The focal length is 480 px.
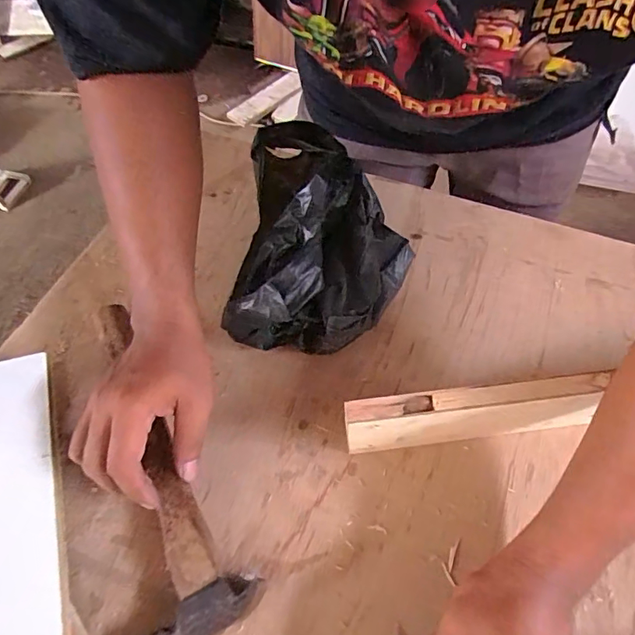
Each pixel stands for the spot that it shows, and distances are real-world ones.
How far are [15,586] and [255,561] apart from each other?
0.162 m

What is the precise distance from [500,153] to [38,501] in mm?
607

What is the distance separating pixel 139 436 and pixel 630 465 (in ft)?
1.090

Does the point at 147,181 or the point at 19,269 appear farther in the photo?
the point at 19,269

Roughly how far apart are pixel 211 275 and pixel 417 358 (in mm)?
246

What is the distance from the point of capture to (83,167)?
1.855 meters

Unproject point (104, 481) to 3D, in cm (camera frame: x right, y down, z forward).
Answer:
(-14.9, 11.5, 35.1)

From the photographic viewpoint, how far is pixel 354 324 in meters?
0.444

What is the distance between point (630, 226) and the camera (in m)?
1.505

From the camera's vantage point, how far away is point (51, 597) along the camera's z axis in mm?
345

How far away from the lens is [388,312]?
1.611ft

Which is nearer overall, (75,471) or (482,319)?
(75,471)

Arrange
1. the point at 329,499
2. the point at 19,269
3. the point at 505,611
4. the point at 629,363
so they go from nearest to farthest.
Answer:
the point at 505,611 < the point at 629,363 < the point at 329,499 < the point at 19,269

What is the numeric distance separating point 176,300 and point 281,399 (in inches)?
5.24

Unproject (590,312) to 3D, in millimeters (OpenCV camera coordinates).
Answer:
(284, -5, 479)

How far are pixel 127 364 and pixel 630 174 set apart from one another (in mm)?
1587

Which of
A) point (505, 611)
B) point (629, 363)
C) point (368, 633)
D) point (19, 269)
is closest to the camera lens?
point (505, 611)

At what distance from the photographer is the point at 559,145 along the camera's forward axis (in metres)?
0.563

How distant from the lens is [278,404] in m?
0.453

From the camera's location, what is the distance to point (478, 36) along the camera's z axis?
27.3cm

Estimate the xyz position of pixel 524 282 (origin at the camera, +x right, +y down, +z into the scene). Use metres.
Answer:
(0.225, -0.038, 0.502)

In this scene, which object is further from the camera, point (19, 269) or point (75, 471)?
point (19, 269)

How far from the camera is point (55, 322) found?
1.675 feet
